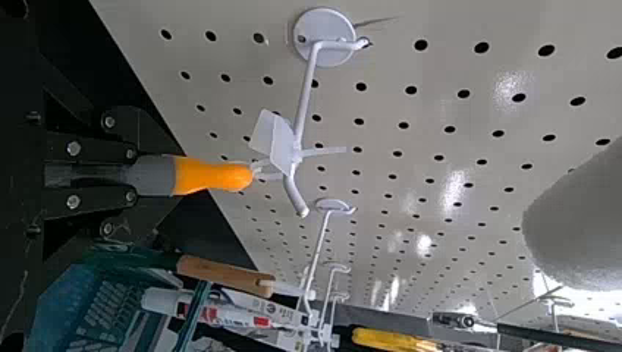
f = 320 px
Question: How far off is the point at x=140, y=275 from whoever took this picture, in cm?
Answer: 49.4 centimeters

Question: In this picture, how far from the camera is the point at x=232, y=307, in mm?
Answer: 410 millimeters

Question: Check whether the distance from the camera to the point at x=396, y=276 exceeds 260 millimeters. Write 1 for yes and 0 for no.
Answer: 1

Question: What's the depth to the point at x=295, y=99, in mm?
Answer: 207 millimeters

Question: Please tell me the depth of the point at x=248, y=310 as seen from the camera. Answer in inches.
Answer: 15.9 inches

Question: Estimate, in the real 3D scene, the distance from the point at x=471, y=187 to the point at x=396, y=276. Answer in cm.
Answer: 23.2 centimeters

